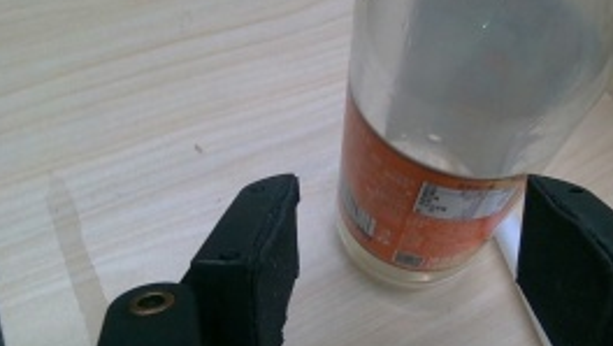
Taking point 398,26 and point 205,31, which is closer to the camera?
point 398,26

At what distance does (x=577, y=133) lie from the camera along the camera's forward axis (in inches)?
9.47

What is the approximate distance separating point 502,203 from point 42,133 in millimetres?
207

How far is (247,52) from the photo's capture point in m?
0.269

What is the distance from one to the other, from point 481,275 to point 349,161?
0.092 metres

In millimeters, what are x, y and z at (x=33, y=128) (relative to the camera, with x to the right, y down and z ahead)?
(-123, -20, 247)

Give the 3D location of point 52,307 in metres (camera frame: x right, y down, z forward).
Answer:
(-0.097, 0.052, 0.204)

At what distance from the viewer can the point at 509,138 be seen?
10.9cm

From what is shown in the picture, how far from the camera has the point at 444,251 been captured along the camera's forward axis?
0.517 ft

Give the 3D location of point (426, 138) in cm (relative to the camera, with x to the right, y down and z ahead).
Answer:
(2.8, -0.8, 11.7)

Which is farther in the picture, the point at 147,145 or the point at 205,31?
the point at 205,31

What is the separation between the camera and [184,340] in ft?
0.210

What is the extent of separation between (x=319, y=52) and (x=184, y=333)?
0.222 meters

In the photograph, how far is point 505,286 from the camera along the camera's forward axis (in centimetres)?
20.2

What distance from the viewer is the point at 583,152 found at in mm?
235

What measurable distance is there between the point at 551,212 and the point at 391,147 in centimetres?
4.7

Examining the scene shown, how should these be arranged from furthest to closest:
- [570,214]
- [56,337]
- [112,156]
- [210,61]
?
[210,61], [112,156], [56,337], [570,214]

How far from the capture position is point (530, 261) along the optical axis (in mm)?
95

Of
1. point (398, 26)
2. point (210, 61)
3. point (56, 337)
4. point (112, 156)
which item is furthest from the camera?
point (210, 61)

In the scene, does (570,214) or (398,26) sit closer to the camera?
(570,214)

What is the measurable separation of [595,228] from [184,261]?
0.553ft

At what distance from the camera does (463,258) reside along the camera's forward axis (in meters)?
0.168

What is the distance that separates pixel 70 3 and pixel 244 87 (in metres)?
0.110
